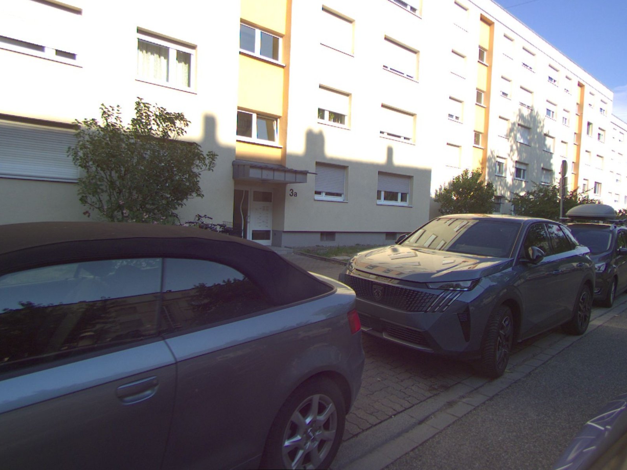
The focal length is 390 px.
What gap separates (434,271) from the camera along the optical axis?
393 cm

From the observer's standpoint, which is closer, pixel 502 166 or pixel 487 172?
pixel 487 172

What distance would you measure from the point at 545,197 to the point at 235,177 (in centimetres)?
2423

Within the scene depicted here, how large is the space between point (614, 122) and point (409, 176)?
5097 centimetres

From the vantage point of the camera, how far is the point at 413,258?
4.37 m

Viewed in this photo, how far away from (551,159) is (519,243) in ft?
116

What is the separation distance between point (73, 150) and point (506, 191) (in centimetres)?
2857

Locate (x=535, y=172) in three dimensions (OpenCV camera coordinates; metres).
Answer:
(17.83, -4.82, 32.62)

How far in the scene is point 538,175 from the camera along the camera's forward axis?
33104 mm

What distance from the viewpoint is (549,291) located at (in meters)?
4.85

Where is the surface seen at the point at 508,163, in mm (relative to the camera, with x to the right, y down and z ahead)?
(14384, -5114, 29780)

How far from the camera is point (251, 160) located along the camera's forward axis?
1298cm

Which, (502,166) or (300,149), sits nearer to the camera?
(300,149)

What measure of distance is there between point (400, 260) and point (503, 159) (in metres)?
28.7

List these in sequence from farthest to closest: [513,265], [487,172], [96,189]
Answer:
[487,172] → [96,189] → [513,265]

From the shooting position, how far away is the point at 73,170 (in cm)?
944

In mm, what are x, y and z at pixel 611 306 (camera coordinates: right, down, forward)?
(5782, 1347, 8027)

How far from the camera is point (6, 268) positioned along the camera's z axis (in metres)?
1.35

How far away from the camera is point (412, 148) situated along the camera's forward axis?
18.0 m

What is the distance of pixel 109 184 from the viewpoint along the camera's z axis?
982cm

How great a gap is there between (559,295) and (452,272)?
2108mm

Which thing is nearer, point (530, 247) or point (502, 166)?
point (530, 247)

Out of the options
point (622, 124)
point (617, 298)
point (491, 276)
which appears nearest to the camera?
point (491, 276)
